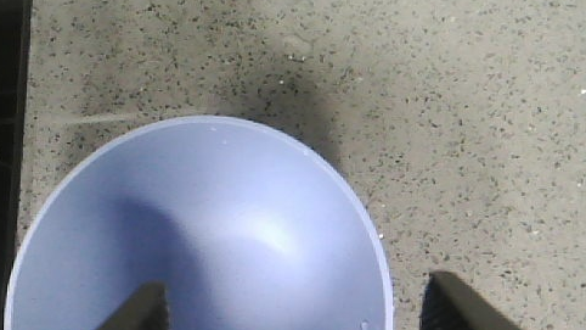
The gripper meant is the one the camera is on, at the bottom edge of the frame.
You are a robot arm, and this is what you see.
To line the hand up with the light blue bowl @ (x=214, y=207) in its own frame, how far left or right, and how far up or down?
left by 4.0 cm and down by 5.5 cm
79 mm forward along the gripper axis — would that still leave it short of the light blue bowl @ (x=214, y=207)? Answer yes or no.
yes
